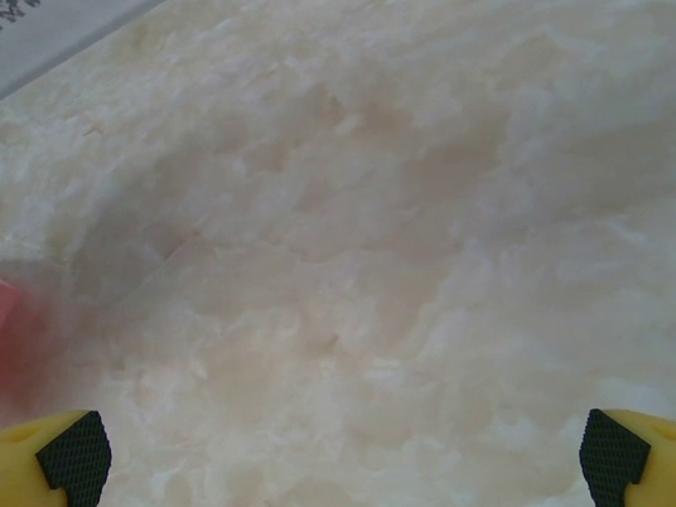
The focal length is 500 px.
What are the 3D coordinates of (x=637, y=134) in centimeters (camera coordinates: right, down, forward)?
(13.4, -5.3, 21.8)

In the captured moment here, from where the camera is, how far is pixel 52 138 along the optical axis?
45.9 cm

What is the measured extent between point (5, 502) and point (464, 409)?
18.0 centimetres

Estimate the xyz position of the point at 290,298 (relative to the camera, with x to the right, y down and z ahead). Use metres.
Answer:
(-0.026, 0.025, 0.276)

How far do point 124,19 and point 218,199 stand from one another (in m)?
0.271

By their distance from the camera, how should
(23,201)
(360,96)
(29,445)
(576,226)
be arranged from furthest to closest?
(23,201) > (360,96) > (576,226) > (29,445)

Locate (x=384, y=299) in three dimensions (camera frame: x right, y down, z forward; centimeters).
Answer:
(2.3, 2.3, 25.0)

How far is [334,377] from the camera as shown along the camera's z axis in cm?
24.8

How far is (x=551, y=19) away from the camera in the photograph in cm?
25.6

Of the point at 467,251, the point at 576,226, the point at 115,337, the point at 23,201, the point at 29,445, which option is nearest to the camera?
the point at 29,445

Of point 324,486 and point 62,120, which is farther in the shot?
point 62,120

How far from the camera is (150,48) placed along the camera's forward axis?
0.430 metres

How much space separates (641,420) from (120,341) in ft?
1.033

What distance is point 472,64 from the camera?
0.270 meters

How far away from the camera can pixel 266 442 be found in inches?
10.00

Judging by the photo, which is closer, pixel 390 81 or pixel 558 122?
pixel 558 122

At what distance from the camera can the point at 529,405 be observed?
203 millimetres

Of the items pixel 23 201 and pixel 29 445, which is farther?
pixel 23 201

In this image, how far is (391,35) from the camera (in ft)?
1.000

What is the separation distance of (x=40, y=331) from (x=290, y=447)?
23.9cm

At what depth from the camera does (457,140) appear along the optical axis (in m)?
0.259

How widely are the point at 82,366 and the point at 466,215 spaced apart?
0.272m

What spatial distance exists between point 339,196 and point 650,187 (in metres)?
0.152
